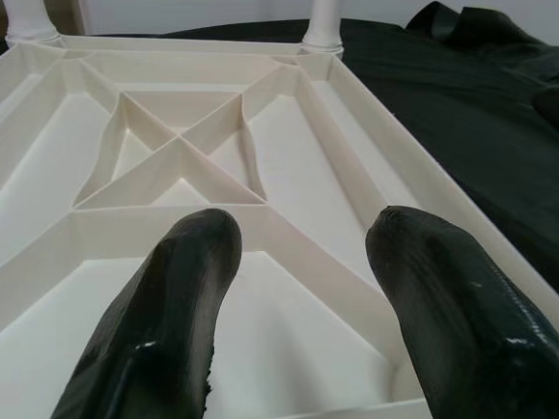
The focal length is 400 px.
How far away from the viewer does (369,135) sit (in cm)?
28.7

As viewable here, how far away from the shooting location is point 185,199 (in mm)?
226

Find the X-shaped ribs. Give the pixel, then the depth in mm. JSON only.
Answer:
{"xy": [183, 147], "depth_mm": 228}

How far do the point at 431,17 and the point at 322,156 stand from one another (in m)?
0.517

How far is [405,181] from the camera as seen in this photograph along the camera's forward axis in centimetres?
23.8

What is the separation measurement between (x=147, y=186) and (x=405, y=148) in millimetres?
158

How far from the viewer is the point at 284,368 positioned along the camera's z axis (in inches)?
5.77

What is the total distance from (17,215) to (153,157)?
0.237 feet

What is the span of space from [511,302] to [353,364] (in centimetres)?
10.0

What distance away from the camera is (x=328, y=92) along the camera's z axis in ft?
1.174

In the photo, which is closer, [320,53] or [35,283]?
[35,283]

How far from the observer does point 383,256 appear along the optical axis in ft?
0.309

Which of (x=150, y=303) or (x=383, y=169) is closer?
(x=150, y=303)

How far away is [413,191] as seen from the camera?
0.754 feet

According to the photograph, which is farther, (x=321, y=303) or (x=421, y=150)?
(x=421, y=150)

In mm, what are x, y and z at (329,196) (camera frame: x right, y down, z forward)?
(30, -8, 237)

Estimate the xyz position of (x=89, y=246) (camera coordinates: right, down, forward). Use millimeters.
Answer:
(-86, 17, 175)

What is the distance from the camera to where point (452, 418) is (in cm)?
6.5
